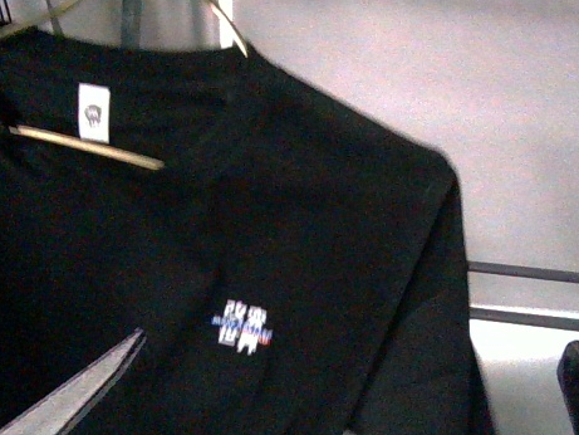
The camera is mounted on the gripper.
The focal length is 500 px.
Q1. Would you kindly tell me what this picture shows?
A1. A black long-sleeved top with a small graphic on the chest hangs on a hanger in front of a pale wall.

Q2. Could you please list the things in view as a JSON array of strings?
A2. ["black long-sleeved shirt", "hanger", "white neck label", "small chest print", "horizontal dark bar", "pale wall"]

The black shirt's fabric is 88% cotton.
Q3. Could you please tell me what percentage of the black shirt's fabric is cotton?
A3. 88% cotton

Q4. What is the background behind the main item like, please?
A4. A plain, pale wall

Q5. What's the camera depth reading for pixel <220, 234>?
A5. 30 centimeters

